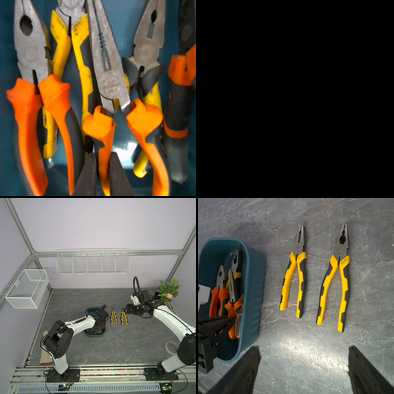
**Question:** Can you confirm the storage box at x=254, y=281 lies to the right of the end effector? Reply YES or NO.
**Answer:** NO

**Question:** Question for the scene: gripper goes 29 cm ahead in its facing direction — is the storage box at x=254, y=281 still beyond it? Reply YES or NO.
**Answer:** NO

